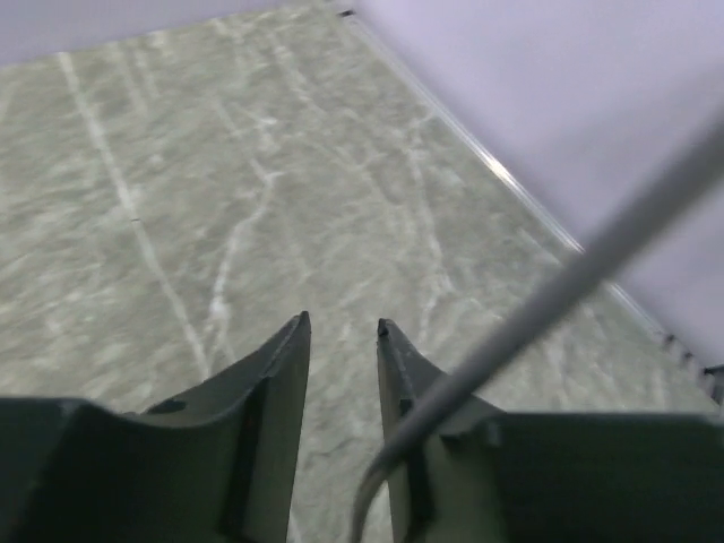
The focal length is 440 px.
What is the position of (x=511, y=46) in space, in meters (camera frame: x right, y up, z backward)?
(0.180, 0.270, -0.521)

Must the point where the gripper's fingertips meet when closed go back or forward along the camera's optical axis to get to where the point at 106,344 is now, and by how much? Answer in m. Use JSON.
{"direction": "forward", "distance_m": 0.148}

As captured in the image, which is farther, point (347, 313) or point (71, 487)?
point (347, 313)

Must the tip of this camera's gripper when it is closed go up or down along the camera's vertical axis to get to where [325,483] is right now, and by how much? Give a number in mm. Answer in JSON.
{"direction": "down", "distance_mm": 130}

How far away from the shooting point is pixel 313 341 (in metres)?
0.36

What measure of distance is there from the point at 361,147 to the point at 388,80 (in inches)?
5.11

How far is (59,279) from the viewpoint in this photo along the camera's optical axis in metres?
0.30

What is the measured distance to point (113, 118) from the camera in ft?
1.23

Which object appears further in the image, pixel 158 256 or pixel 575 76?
pixel 575 76

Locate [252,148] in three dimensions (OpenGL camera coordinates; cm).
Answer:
(-10.2, 11.9, -41.8)

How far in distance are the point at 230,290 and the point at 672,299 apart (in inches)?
21.15

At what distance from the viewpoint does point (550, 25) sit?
1.585 feet

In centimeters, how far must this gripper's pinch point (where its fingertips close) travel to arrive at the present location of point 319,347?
21.2

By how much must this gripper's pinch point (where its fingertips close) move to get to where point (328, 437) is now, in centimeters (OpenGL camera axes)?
(-1.8, -10.3, -17.7)

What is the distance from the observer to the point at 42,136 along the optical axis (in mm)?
344

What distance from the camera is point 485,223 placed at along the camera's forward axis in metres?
0.50

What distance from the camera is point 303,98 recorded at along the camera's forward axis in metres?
0.47

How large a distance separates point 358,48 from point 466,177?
0.21m

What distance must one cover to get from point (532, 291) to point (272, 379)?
434 mm

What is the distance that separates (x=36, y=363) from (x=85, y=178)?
0.15 metres

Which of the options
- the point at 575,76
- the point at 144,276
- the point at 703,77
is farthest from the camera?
the point at 575,76

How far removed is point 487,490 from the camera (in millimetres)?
33

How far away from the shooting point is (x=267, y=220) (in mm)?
390

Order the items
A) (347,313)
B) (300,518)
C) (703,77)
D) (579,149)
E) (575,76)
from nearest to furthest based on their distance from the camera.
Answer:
1. (300,518)
2. (347,313)
3. (703,77)
4. (575,76)
5. (579,149)

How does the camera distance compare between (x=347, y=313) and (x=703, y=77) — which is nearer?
(x=347, y=313)

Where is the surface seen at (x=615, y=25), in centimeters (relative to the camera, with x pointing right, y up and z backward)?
(26.0, 25.4, -44.6)

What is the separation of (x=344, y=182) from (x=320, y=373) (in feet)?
0.64
